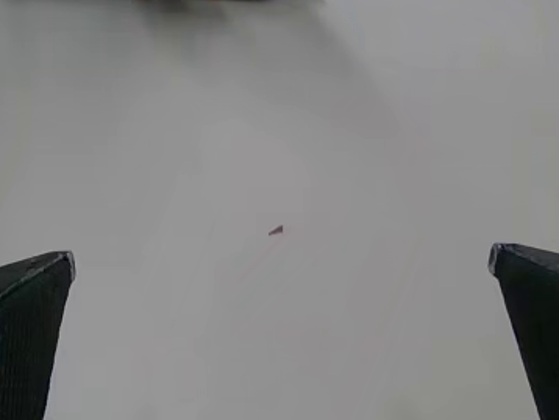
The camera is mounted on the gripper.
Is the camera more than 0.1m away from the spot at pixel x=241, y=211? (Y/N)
Y.

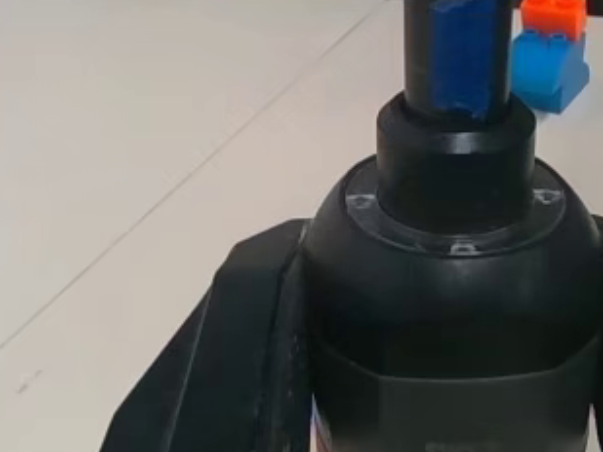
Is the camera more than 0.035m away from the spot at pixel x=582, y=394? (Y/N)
Y.

